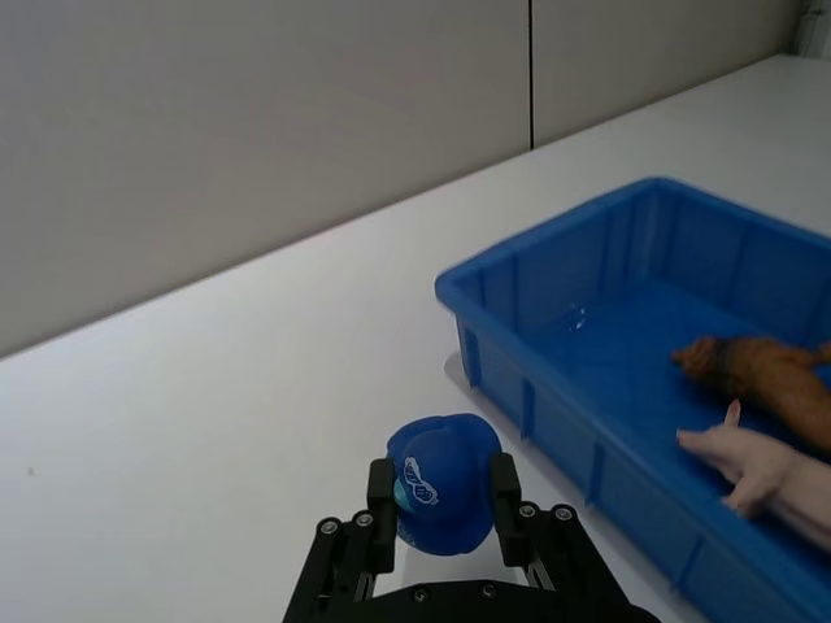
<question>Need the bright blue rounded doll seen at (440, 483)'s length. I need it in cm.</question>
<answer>4.5 cm.</answer>
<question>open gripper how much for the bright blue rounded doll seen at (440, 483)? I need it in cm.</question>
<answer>3.2 cm.</answer>
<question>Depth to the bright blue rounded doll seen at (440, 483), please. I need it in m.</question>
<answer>0.162 m.</answer>
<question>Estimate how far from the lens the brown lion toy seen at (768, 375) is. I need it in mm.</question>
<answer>235 mm.</answer>
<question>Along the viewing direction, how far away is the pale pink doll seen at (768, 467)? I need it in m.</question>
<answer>0.204 m.</answer>
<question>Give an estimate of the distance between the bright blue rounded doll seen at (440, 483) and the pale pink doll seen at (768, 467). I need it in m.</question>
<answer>0.141 m.</answer>
